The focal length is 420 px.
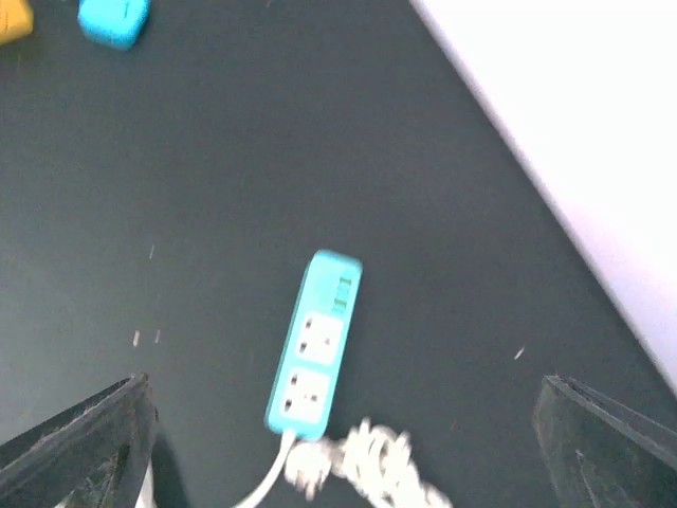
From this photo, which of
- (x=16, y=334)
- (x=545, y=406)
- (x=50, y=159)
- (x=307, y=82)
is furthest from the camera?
(x=307, y=82)

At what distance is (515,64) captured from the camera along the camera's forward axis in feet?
1.64

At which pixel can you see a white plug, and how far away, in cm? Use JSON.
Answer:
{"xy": [311, 467], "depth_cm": 33.3}

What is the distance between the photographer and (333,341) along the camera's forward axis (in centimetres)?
36.6

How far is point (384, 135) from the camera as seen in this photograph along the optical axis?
0.49 meters

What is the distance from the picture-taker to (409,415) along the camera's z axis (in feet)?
1.30

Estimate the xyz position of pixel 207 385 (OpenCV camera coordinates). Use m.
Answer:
(-0.110, 0.114, 0.360)

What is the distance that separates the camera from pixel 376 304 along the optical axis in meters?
0.42

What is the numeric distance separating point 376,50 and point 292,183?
23.1cm

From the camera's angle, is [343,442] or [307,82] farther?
[307,82]

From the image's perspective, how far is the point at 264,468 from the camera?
351 millimetres

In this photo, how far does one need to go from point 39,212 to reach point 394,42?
17.94 inches

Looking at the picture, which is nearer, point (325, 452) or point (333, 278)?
point (325, 452)

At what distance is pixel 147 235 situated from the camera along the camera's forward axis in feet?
1.27

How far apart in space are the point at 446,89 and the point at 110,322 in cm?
47.6

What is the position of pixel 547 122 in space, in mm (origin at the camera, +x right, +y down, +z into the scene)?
(256, -160, 494)

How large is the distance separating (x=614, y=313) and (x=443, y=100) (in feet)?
1.11

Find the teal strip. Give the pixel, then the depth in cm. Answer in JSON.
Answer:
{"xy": [314, 361], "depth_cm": 35.8}

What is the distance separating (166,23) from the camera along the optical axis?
46.5cm
